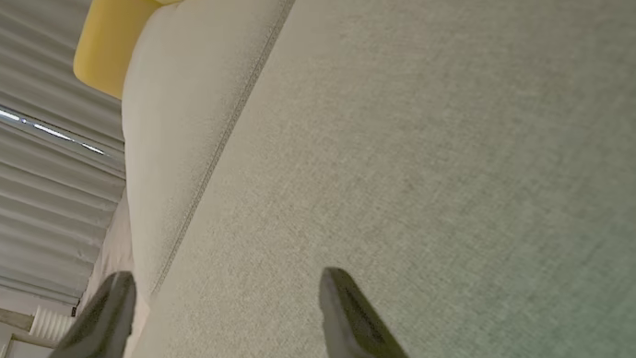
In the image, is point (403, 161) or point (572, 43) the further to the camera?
point (403, 161)

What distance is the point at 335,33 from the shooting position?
0.31 metres

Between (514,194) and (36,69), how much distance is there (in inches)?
150.22

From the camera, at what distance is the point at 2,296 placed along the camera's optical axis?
10.903ft

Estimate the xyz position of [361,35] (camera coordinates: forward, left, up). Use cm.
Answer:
(27.5, -2.2, 7.8)

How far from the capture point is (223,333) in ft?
0.86

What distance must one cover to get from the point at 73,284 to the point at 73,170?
1.08m

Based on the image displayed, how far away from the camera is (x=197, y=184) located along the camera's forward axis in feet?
2.02

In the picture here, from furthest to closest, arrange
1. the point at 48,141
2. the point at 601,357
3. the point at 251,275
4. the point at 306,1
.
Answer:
the point at 48,141 → the point at 306,1 → the point at 251,275 → the point at 601,357

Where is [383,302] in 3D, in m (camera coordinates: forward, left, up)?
(0.178, -0.025, -0.047)

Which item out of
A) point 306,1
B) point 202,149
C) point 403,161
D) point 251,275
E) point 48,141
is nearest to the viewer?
point 403,161

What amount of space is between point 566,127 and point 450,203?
0.04 m

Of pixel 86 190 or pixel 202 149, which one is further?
pixel 86 190

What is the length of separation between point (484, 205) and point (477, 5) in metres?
0.09

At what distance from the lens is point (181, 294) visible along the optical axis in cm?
35.3

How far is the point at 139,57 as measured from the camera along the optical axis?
1981 mm

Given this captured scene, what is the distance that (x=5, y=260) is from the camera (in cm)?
342.9

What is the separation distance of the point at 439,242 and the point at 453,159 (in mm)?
32

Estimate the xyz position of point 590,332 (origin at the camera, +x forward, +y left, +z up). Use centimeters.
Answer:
(12.7, -6.9, -4.0)

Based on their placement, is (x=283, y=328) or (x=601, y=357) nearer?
(x=601, y=357)

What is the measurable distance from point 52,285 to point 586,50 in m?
4.36

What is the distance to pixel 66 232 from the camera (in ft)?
11.75

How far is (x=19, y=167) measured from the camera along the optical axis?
3.31 m
